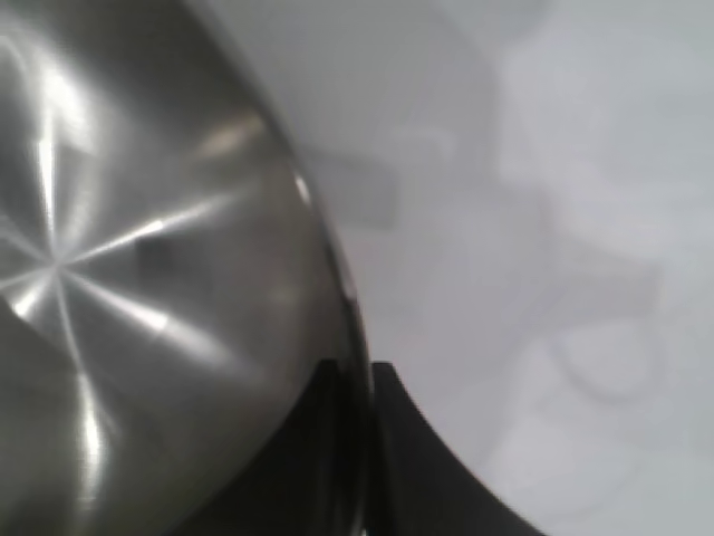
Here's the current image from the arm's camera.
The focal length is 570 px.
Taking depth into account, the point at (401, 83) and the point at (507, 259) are 6.6 cm apart.
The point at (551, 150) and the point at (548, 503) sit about 12.8 cm from each other.
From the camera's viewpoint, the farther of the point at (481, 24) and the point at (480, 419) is the point at (480, 419).
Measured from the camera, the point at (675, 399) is 19.8 cm away.
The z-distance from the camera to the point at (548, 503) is 21.1 cm.
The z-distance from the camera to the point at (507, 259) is 18.7 cm.
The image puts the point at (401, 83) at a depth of 17.4 cm.
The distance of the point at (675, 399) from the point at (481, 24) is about 14.1 cm.
